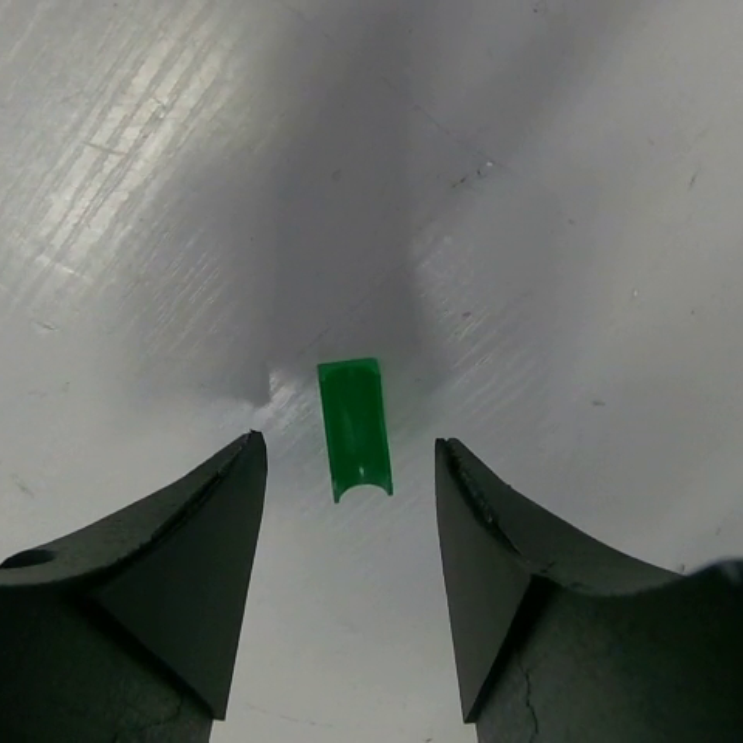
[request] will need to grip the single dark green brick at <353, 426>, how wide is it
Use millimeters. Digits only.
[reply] 16
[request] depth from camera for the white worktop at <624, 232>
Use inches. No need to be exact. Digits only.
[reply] 6
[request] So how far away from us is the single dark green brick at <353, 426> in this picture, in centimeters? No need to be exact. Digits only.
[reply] 16
